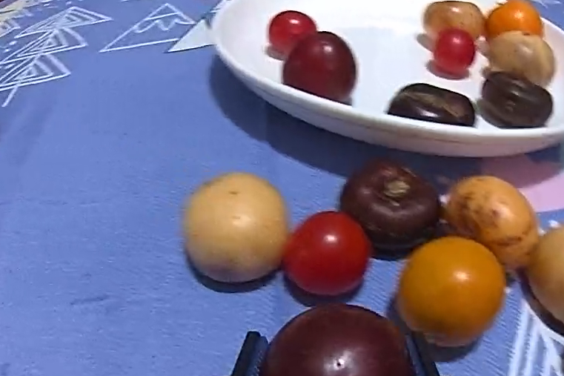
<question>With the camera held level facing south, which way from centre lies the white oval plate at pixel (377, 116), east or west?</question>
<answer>West.</answer>
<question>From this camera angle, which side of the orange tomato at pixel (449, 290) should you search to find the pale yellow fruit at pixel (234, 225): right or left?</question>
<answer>Left.</answer>
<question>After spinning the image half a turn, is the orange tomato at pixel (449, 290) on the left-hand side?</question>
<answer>Yes.</answer>
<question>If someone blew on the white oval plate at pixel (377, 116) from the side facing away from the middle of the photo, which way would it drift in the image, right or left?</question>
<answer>Left.</answer>
